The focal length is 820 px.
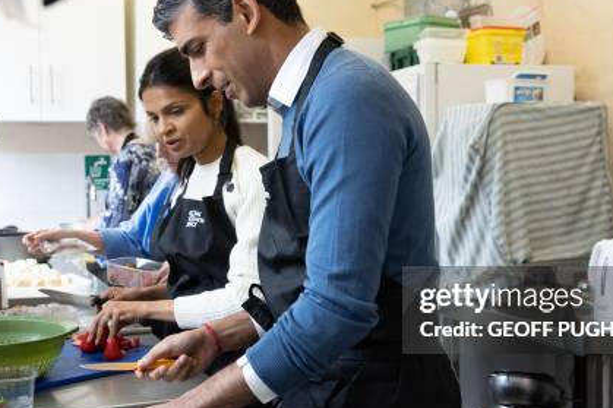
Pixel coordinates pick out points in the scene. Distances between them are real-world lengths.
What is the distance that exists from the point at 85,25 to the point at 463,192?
2808 mm

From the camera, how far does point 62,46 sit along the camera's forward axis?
4.93 metres

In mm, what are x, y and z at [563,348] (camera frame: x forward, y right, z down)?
(2754, 869, 489)

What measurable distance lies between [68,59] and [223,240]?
3317 millimetres

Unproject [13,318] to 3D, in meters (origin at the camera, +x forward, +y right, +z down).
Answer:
(1.74, -0.62, 0.24)

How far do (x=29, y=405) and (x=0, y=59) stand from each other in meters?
3.74

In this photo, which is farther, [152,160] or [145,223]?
[152,160]

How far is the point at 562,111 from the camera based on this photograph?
10.6 feet

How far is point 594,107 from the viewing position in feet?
10.7

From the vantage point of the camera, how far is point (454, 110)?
325 cm

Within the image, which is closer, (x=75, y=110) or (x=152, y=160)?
(x=152, y=160)

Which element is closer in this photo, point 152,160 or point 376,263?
point 376,263

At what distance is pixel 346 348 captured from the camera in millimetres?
1314

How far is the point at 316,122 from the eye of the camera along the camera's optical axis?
52.5 inches

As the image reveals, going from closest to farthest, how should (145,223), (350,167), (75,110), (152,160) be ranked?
(350,167) → (145,223) → (152,160) → (75,110)

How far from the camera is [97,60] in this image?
4965 mm

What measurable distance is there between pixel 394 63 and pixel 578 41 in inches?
33.5

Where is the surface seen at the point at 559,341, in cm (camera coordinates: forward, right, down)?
(277, 86, 47)

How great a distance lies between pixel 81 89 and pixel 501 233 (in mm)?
2928

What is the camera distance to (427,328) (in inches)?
78.1

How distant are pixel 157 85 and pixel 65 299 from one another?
724 mm

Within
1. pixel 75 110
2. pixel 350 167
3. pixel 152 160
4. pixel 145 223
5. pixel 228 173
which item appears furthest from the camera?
pixel 75 110

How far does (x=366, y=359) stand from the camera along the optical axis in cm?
144
